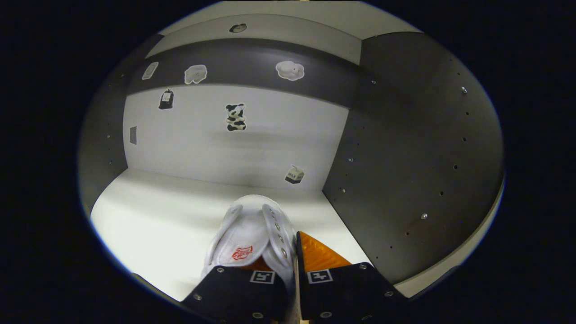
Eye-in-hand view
Input: depth check: the surface at x=351, y=199 beyond the surface at x=208, y=219?
Output: yes
Input: From this vantage point, how far off is the surface at x=172, y=146 in centimeters? Roughly is fine. Don't use digits.
Output: twenty centimetres
Input: the surface at x=245, y=156 further from lens than the surface at x=228, y=102
Output: yes
Input: between the surface at x=342, y=124 and the surface at x=365, y=136 which is further from camera
Output: the surface at x=342, y=124
